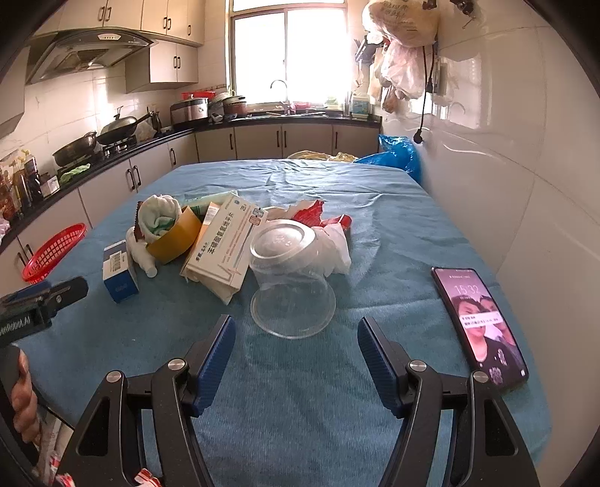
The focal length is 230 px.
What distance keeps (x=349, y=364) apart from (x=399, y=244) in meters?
0.190

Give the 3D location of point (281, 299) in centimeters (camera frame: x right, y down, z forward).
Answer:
(-1.2, 3.4, 19.1)

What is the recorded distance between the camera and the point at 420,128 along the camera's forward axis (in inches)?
25.51

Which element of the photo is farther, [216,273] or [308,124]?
[308,124]

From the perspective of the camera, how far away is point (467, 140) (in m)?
0.398

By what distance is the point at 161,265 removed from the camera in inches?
9.82

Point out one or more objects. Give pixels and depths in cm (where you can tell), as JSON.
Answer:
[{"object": "long white medicine box", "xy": [225, 245], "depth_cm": 20.7}, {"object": "clear plastic cup", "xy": [291, 277]}, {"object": "blue bag", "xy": [399, 155], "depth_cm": 78.3}, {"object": "phone", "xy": [482, 322], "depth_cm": 16.5}]

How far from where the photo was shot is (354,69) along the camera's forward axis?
1420 mm

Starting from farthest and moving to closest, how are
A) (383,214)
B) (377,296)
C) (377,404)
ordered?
(383,214), (377,296), (377,404)

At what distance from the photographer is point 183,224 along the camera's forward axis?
23.5 cm

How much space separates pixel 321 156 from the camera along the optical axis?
3.368ft

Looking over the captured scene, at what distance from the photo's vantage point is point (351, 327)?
0.185 m

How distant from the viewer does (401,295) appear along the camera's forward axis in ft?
0.698

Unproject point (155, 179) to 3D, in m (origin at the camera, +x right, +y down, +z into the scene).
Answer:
(-0.902, -0.510, 1.212)

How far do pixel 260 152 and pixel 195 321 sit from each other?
1654mm

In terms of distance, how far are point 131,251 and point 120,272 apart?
0.203 ft

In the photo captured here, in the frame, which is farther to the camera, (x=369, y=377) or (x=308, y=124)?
(x=308, y=124)

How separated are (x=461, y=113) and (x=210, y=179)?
2.232 feet
